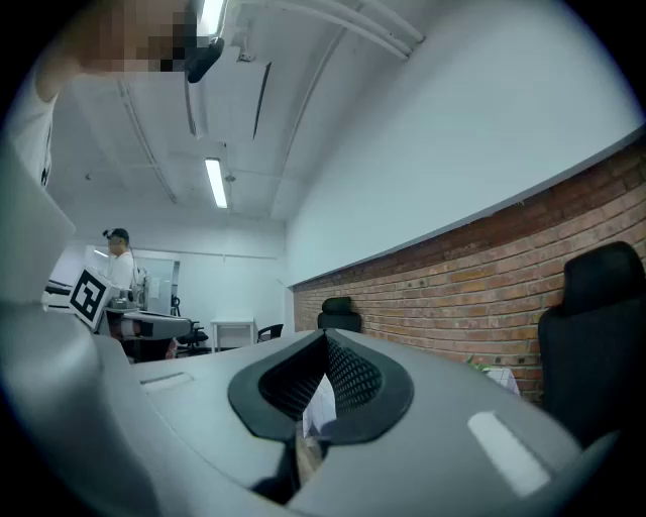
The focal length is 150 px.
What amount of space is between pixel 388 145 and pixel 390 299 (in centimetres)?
106.8

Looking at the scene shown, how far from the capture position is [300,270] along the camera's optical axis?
8.084 ft

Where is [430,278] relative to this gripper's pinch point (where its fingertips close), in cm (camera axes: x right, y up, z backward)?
(59.4, -7.9, -63.1)

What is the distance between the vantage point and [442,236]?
68.6 cm

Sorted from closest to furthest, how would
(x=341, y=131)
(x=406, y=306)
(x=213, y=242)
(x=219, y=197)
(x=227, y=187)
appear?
(x=406, y=306)
(x=341, y=131)
(x=219, y=197)
(x=227, y=187)
(x=213, y=242)

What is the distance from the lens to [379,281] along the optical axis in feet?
3.610

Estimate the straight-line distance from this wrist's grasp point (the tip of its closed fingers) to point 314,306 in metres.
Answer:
2.230

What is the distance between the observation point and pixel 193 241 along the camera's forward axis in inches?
110.36

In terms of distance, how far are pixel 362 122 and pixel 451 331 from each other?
1.706m

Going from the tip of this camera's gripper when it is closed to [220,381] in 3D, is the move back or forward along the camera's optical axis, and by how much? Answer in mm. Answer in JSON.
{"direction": "back", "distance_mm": 65}

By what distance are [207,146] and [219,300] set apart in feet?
9.369

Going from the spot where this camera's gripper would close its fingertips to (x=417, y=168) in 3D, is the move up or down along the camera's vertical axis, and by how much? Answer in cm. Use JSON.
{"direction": "up", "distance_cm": 52.4}

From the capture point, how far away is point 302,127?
1568 millimetres

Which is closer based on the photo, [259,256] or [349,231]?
[349,231]

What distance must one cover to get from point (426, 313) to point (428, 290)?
13.3 centimetres

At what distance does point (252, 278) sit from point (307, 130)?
297.5 centimetres

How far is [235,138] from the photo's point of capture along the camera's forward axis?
50.12 inches

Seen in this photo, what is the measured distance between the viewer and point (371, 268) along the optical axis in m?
1.180

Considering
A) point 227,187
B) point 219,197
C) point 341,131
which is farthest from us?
point 227,187

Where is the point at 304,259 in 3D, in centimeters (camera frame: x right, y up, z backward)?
(-31.1, -7.0, -231.9)

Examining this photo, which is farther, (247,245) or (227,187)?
(247,245)

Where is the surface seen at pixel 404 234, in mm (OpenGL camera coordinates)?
(436, 108, -773)

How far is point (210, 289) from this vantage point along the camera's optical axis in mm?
2740

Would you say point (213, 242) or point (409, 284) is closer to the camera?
point (409, 284)

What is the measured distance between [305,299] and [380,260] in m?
1.827

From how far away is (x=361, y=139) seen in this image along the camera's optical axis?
1132mm

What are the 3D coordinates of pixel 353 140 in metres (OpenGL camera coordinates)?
(0.281, 1.093, -1.250)
